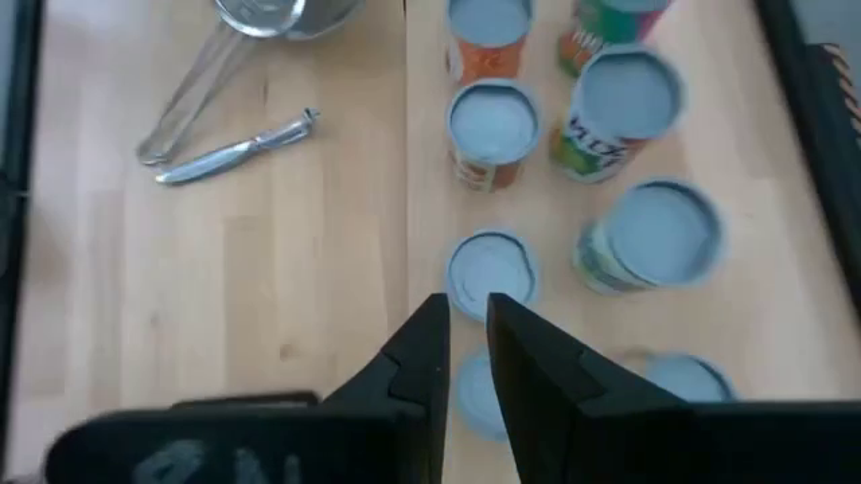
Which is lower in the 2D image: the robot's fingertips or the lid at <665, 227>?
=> The robot's fingertips.
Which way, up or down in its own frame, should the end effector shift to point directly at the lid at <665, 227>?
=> Down.
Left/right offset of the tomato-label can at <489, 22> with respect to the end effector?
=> Right: 3.3 cm.
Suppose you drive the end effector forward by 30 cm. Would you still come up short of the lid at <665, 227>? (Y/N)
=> N.
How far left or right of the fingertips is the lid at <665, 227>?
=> Right: 12.6 cm.
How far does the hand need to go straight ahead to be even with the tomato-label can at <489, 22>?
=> 25.4 cm.
